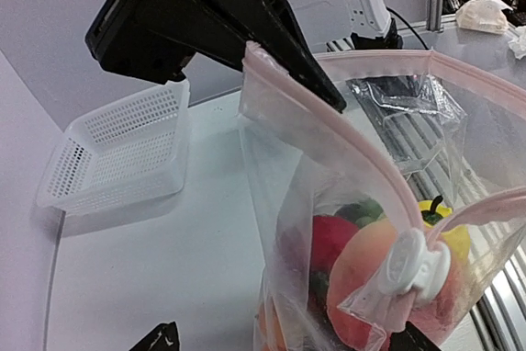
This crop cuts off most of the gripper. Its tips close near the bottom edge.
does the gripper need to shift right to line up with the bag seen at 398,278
Yes
